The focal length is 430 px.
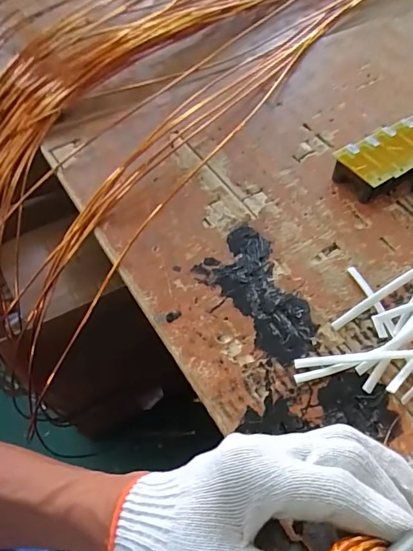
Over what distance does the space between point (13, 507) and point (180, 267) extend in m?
0.287

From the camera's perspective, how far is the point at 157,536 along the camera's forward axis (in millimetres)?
210

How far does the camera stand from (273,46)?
744 mm

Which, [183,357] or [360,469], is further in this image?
[183,357]

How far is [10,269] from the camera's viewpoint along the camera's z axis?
0.979 meters

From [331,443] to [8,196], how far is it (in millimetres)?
605

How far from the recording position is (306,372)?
40.1 cm

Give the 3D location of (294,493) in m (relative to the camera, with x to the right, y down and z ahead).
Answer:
(0.041, 0.101, 0.190)

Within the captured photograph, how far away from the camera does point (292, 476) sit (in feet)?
0.639

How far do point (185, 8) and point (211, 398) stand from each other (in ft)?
2.316

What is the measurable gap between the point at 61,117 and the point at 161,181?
0.639ft

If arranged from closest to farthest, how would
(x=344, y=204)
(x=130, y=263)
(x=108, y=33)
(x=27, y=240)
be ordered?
(x=130, y=263) → (x=344, y=204) → (x=108, y=33) → (x=27, y=240)

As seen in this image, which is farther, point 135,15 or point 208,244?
point 135,15

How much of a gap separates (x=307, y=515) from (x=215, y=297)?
0.288 meters

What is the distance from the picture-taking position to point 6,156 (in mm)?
658

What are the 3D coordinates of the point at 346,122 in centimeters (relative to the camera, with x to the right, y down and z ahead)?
(20.3, -21.6, 64.2)

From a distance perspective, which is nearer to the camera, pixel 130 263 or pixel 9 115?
pixel 130 263

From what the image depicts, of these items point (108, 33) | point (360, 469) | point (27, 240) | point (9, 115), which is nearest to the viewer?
point (360, 469)

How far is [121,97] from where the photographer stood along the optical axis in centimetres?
65.8

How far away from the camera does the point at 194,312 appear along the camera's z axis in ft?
1.487

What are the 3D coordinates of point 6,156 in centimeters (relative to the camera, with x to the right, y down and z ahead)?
(-28.4, -16.6, 65.8)

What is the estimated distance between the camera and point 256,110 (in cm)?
63.7

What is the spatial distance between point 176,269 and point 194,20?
49.7 cm
